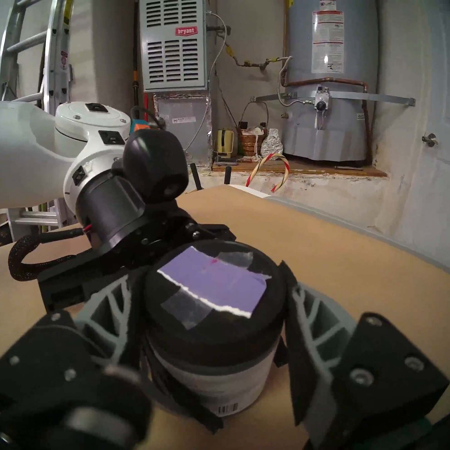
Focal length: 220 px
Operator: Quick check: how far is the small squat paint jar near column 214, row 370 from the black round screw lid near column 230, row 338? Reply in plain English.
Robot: They're about 17 mm apart.
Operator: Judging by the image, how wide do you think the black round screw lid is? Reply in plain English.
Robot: 59 mm
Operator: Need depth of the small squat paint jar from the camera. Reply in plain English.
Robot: 79 mm or so.
